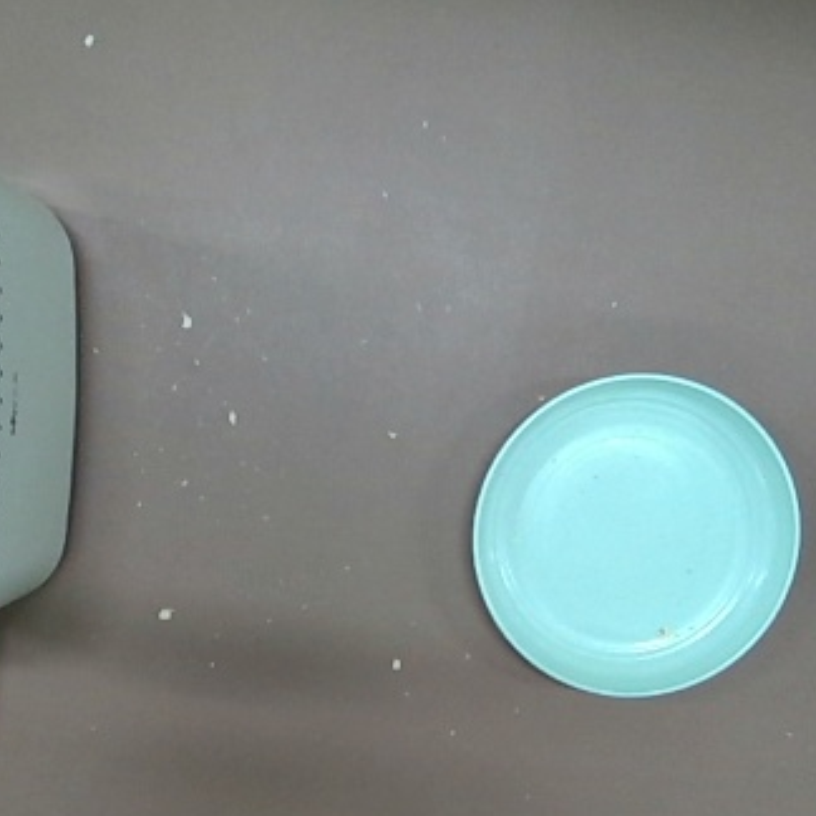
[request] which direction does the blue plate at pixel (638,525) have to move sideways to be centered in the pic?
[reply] left
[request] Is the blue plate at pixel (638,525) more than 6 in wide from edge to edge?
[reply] yes
